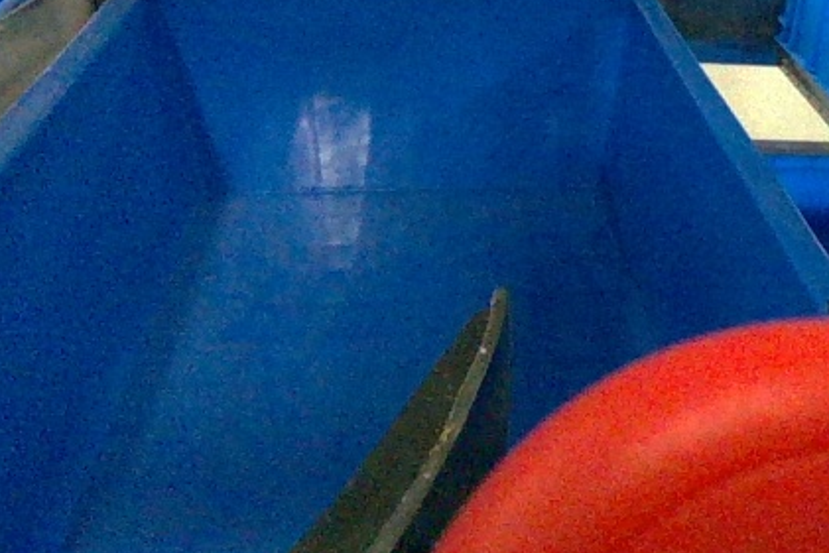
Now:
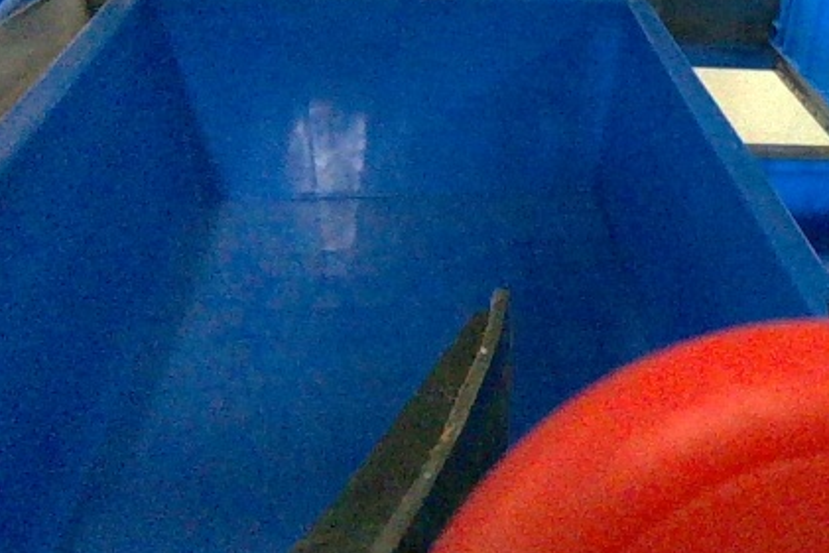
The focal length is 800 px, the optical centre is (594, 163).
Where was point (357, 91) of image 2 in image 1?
[362, 85]
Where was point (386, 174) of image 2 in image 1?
[391, 169]
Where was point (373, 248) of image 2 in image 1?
[377, 244]
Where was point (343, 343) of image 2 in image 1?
[348, 338]
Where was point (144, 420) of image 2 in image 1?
[149, 414]
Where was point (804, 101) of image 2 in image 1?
[809, 97]
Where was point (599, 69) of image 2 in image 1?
[605, 65]
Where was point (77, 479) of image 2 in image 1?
[82, 473]
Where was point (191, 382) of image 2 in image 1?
[196, 377]
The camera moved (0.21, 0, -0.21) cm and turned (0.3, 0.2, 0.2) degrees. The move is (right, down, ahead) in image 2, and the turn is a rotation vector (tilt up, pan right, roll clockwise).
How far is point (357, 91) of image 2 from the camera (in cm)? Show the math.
In image 1: (362, 85)
Lens distortion: small
Corrected for the turn = (362, 85) rotated by (-0.3, -0.2, -0.2) degrees = (359, 90)
Disparity in x = 359 - 357 = 2 px, too small to triangulate
Estimated depth: about 57.8 cm
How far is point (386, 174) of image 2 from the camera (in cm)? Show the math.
In image 1: (391, 169)
Lens distortion: small
Corrected for the turn = (391, 169) rotated by (-0.3, -0.2, -0.2) degrees = (388, 174)
Disparity in x = 388 - 386 = 2 px, too small to triangulate
Estimated depth: about 61.5 cm
